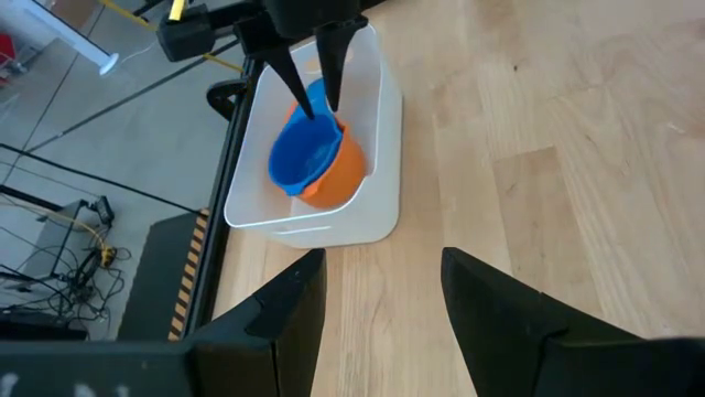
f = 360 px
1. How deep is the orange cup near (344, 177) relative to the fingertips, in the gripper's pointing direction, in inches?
roughly 8.3 inches
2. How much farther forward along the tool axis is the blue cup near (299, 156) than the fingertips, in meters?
roughly 0.253 meters
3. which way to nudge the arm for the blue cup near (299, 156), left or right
left
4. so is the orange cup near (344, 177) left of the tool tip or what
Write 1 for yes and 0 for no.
1
